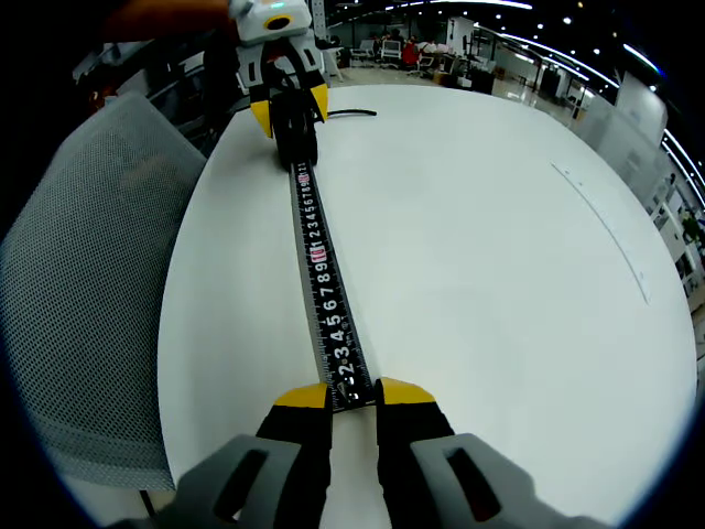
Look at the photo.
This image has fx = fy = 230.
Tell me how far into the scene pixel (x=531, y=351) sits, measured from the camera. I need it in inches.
About 5 inches from the camera.
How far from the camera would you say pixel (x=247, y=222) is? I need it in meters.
It's about 0.21 meters away.
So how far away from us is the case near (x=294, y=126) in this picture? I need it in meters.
Depth: 0.20 meters.
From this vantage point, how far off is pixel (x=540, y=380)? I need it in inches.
Depth: 5 inches.
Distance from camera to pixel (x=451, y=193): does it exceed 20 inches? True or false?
false
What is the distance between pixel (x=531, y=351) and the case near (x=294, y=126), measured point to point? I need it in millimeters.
Around 296 millimeters.
